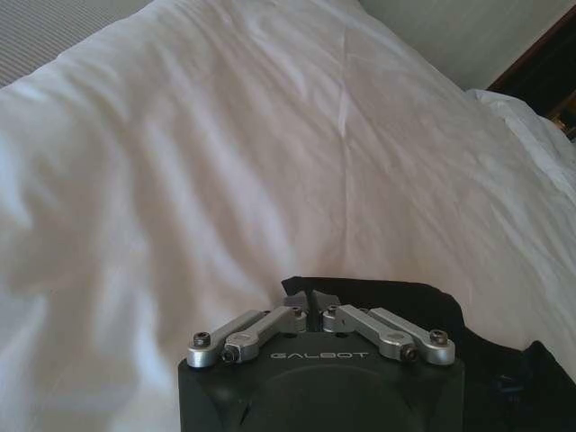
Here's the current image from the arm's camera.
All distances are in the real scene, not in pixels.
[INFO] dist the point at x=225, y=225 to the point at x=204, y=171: 6 centimetres
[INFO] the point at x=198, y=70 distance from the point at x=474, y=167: 56 centimetres
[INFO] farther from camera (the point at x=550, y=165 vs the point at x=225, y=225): the point at x=550, y=165
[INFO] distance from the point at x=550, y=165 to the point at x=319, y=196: 113 centimetres
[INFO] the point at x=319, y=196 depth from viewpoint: 34 centimetres
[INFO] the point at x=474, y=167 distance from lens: 70 centimetres
